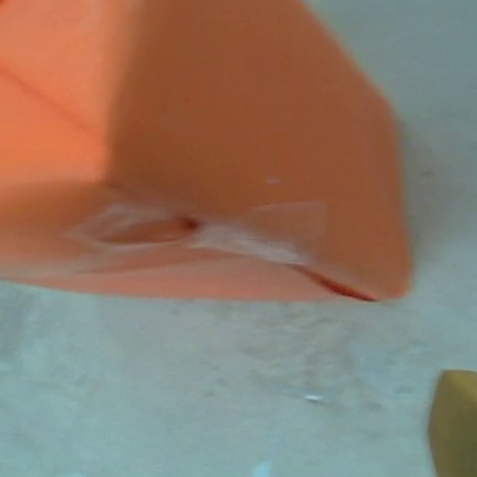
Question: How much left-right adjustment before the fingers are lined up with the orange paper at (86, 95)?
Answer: left 1.7 centimetres

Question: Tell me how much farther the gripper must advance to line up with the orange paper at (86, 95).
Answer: approximately 1.6 centimetres

